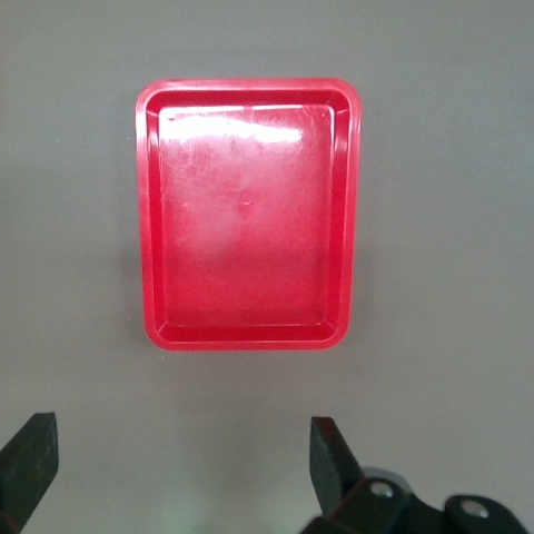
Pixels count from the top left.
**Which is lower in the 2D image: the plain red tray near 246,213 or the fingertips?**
The fingertips are lower in the 2D image.

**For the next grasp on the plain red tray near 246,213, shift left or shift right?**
For the plain red tray near 246,213, it's right.

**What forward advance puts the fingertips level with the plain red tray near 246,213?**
Around 400 millimeters to go.

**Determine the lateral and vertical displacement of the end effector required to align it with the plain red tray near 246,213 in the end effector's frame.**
Shift 53 millimeters to the right and 85 millimeters up.

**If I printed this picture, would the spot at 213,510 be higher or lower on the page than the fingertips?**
The spot at 213,510 is lower in the picture.

